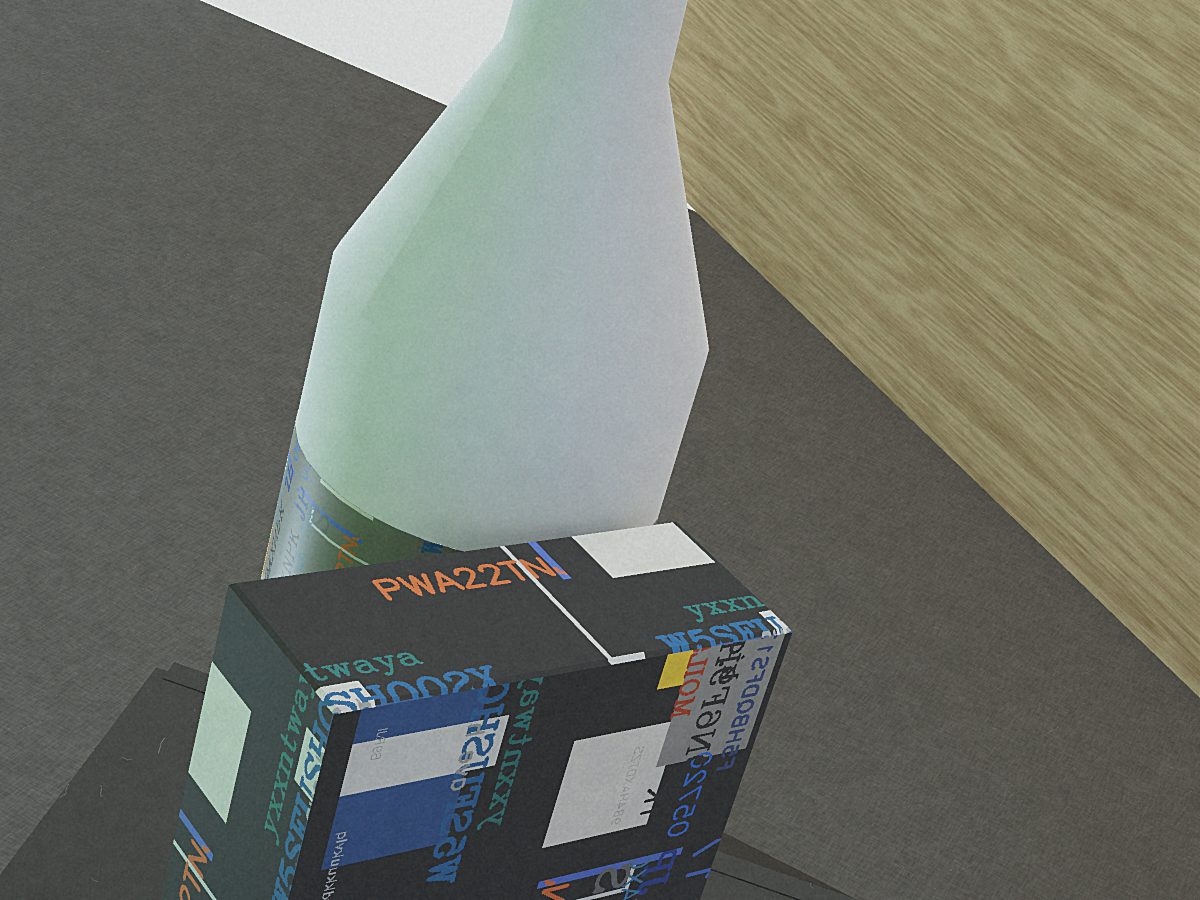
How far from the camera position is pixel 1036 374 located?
4.263 m

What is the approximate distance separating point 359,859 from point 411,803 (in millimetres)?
13

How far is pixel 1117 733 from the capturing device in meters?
3.779

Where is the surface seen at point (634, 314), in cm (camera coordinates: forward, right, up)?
(45.6, 0.6, 2.5)

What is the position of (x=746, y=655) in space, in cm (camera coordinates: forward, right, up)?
(44.7, 2.7, -3.7)

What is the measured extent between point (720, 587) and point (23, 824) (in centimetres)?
263.6

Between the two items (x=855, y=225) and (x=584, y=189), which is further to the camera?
(x=855, y=225)

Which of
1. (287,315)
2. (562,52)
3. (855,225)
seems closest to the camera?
(562,52)

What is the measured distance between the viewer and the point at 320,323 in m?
0.478

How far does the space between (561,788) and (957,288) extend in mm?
4075

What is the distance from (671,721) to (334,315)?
101 mm

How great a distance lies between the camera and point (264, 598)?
416 millimetres

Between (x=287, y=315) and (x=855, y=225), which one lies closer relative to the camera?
(x=287, y=315)

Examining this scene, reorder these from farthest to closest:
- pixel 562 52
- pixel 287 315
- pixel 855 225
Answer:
pixel 855 225 > pixel 287 315 > pixel 562 52

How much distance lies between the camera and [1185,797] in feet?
12.037

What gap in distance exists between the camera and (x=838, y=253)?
15.605 ft

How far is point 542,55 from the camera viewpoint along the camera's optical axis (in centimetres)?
44.5

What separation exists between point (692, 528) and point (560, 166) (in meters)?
3.565

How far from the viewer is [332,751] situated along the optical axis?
1.306 ft

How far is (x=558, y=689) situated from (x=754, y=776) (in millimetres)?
3048

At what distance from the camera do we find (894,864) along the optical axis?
3336 mm

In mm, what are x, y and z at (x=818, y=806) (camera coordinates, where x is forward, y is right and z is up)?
(3410, 303, -494)
